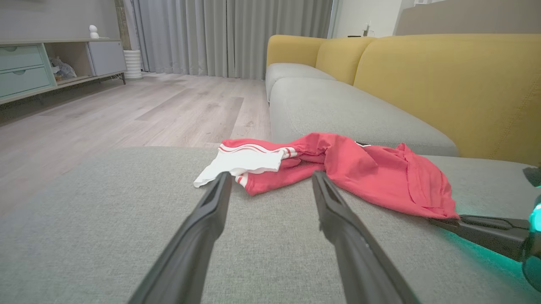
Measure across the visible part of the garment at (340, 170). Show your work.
Real size ≈ 36.5 cm
Edge pixels: (217, 155), (449, 184)
Size in the image = √((449 − 217)² + (184 − 155)²) = 234 px
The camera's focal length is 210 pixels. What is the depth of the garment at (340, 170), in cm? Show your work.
Depth = focal length × real size ÷ size in the image = 210 × 36.5 ÷ 234 = 32.8 cm
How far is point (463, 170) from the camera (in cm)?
37.9
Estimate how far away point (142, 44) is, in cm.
316.8
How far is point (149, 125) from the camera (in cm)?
141.3
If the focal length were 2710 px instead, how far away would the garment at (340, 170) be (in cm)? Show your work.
Depth = focal length × real size ÷ size in the image = 2710 × 36.5 ÷ 234 = 422.7 cm
